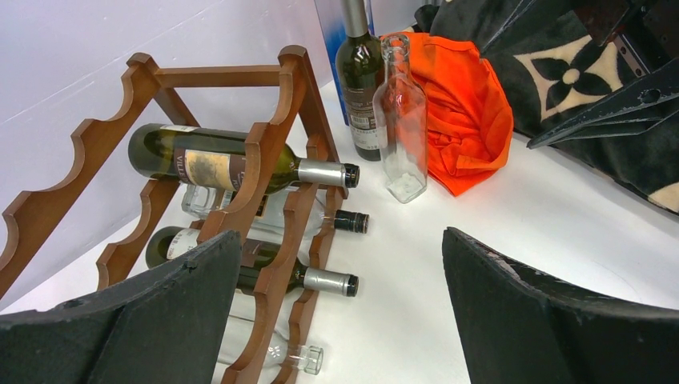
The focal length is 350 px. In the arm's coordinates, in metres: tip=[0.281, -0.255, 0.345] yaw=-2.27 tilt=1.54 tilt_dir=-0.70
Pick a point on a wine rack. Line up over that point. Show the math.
Wine rack: pixel (34, 214)
Spot straight below the gripper: (398, 377)
Error right in the image ≈ -0.305 m
Error up in the image ≈ 0.104 m
Image right, in the arm's axes = (cos(yaw), sin(yaw)) = (cos(-2.27), sin(-2.27)) = (-0.644, -0.765)
Image up, in the arm's axes = (-sin(yaw), cos(yaw)) = (0.765, -0.644)
Move = error right × image right + error up × image up = -0.305 × (-0.644, -0.765) + 0.104 × (0.765, -0.644) = (0.276, 0.166) m
Goal = tip + move = (0.281, -0.255) + (0.276, 0.166) = (0.557, -0.089) m
Distance to move = √(0.276² + 0.166²) = 0.322 m
Lined up already (within 0.02 m)? 0.322 ≥ 0.02, so no
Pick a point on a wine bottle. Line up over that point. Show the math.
Wine bottle: pixel (173, 240)
Spot straight below the gripper: (398, 377)
Error right in the image ≈ -0.278 m
Error up in the image ≈ 0.160 m
Image right, in the arm's axes = (cos(yaw), sin(yaw)) = (cos(-2.27), sin(-2.27)) = (-0.644, -0.765)
Image up, in the arm's axes = (-sin(yaw), cos(yaw)) = (0.765, -0.644)
Move = error right × image right + error up × image up = -0.278 × (-0.644, -0.765) + 0.160 × (0.765, -0.644) = (0.301, 0.110) m
Goal = tip + move = (0.281, -0.255) + (0.301, 0.110) = (0.582, -0.145) m
Distance to move = √(0.301² + 0.110²) = 0.320 m
Lined up already (within 0.02 m)? 0.320 ≥ 0.02, so no
